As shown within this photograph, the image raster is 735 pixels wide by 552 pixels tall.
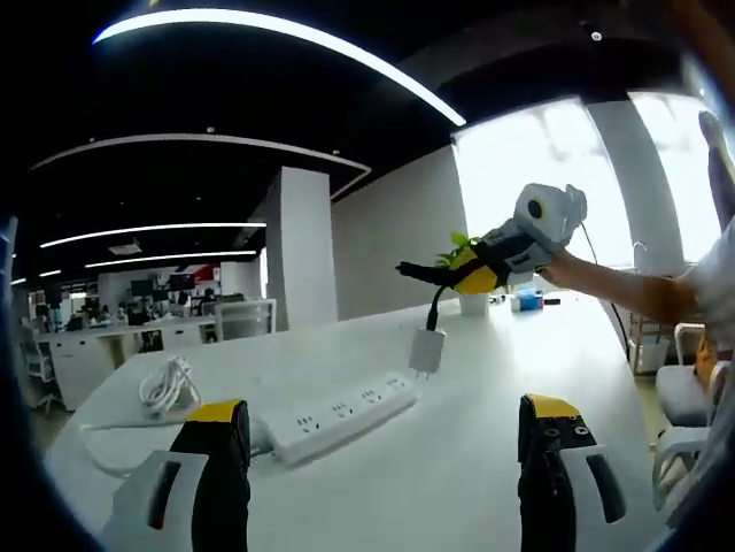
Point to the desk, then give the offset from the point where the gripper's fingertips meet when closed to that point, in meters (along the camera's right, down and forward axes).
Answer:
(459, 460), offset (0.074, 0.098, 0.042)

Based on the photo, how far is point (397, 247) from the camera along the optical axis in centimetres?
294.7

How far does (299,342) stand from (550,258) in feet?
2.369

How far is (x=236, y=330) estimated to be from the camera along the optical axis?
4.640 feet

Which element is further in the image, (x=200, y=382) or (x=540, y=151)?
(x=540, y=151)

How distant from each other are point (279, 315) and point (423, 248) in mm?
1922

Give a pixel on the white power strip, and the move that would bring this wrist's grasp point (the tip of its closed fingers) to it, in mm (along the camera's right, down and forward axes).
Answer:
(341, 415), offset (-36, 83, 109)

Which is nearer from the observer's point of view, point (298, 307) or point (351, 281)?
point (298, 307)

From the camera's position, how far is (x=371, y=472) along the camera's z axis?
0.167 m

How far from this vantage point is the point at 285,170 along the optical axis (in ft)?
8.616

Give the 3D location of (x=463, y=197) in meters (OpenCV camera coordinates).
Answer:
(0.892, -0.975, 2.310)

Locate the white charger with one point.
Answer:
(427,349)

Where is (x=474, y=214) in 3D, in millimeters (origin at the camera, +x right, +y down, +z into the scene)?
(1006, -789, 2308)

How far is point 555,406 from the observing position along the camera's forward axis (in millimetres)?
77

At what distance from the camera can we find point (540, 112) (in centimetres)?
153.4

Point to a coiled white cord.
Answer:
(165, 385)

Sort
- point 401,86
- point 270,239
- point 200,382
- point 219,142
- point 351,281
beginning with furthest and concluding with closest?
point 351,281
point 270,239
point 219,142
point 401,86
point 200,382

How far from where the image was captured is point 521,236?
0.258 metres

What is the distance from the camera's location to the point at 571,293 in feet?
3.747

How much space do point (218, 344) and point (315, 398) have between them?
65.8 cm

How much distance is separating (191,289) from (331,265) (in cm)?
336.0
